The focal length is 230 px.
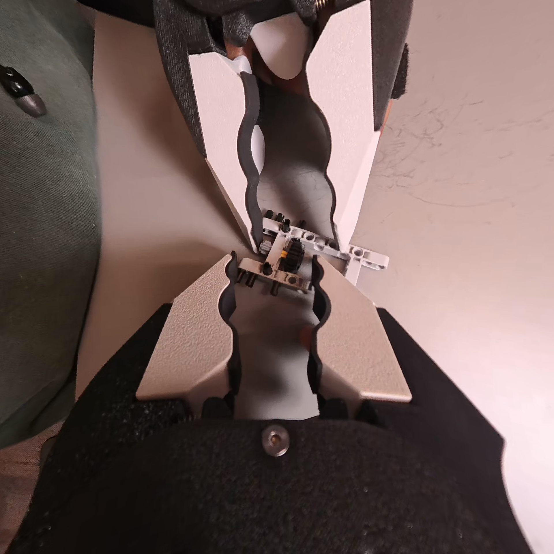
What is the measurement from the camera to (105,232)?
0.19 metres

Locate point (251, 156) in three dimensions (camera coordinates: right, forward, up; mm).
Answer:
(-14, 131, 68)

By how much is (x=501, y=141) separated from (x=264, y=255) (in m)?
0.17

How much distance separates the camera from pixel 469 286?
142 millimetres

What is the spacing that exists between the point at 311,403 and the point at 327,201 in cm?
13.4

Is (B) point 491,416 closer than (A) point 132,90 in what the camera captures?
Yes

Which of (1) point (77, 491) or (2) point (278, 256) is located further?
(2) point (278, 256)

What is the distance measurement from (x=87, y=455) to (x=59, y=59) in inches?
10.31

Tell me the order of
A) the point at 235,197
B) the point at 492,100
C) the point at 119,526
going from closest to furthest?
1. the point at 119,526
2. the point at 235,197
3. the point at 492,100

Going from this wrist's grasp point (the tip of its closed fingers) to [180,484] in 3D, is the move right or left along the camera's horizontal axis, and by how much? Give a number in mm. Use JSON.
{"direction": "left", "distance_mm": 18}

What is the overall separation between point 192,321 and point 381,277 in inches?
4.71

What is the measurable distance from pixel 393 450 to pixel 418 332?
11.4 centimetres

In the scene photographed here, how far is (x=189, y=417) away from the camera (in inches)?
2.56

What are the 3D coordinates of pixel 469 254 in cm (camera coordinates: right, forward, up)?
(11.9, 14.4, 1.4)

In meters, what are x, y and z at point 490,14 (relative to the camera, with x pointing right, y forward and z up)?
(0.145, 0.158, 0.179)

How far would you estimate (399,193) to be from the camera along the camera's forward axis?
15.4cm

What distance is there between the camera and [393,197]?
0.508ft

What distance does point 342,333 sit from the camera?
0.262 ft

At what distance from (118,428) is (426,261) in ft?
0.55

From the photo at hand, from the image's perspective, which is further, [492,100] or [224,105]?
[492,100]

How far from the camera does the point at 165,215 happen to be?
179 millimetres

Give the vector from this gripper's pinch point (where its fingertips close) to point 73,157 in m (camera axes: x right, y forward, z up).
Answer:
(-0.142, 0.009, 0.069)

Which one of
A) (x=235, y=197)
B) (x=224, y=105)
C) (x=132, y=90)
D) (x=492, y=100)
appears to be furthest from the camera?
(x=132, y=90)

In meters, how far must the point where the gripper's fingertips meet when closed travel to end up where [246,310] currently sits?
0.04

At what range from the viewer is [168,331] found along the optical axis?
0.264 feet

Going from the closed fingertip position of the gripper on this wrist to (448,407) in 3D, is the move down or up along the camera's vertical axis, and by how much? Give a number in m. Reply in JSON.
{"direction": "down", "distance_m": 0.048}

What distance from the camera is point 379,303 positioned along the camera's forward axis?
0.15 m
